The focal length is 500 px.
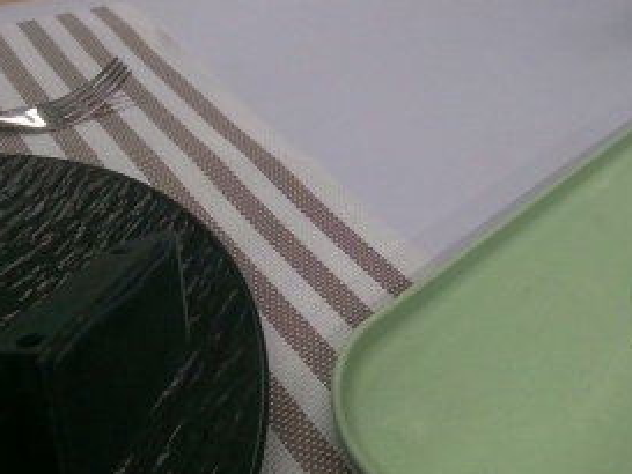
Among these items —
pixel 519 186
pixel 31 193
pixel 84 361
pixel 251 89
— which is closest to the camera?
pixel 84 361

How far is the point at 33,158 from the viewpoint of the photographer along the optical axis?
0.681 ft

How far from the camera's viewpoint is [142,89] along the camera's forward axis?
0.288 meters

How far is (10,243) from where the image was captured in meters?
0.189

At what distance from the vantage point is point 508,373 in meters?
0.177

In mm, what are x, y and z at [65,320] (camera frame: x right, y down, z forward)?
(-31, 10, 66)

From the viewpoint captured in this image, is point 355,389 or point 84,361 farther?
point 355,389

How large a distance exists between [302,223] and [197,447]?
0.356ft

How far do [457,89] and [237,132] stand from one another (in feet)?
0.488

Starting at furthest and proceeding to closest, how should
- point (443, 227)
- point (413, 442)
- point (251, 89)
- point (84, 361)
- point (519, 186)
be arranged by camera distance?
1. point (251, 89)
2. point (519, 186)
3. point (443, 227)
4. point (413, 442)
5. point (84, 361)

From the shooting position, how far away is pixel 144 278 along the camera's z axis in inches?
3.11

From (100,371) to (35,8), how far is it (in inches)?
14.04

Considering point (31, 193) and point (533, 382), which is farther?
point (31, 193)

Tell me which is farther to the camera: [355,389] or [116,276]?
[355,389]

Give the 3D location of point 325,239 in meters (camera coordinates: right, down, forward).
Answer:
(0.004, 0.001, 0.220)

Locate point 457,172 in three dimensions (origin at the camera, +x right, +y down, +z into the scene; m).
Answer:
(0.075, -0.034, 0.259)

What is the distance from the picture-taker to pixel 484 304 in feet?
0.646

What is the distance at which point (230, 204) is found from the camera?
0.755ft

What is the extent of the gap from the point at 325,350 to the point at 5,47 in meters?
0.268

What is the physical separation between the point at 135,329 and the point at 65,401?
1.6cm

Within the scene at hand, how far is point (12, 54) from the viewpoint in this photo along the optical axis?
11.86 inches

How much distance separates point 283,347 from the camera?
0.599 feet

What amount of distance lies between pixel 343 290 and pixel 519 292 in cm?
7.3
